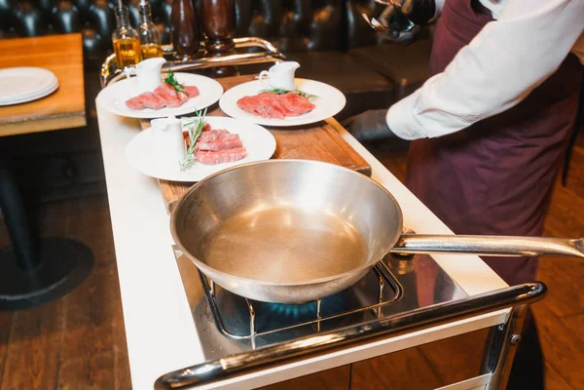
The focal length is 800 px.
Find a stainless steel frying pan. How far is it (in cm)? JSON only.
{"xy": [310, 230], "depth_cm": 109.4}
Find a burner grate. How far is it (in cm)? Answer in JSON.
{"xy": [300, 312], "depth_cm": 101.9}
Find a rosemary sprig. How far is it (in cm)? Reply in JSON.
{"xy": [193, 138], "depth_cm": 128.8}
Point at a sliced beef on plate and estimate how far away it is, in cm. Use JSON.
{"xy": [275, 104], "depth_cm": 144.0}
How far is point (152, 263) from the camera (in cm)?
112.5
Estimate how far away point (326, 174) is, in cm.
111.5
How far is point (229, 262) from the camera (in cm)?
103.9
